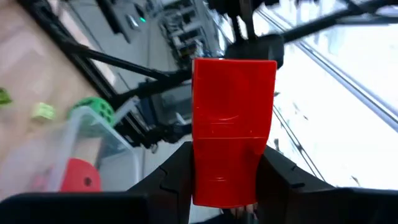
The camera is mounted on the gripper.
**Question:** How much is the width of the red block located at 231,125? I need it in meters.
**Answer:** 0.031 m

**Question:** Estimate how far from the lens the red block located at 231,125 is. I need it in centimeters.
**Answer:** 8.2 cm

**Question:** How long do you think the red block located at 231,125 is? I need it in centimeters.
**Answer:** 6.4 cm

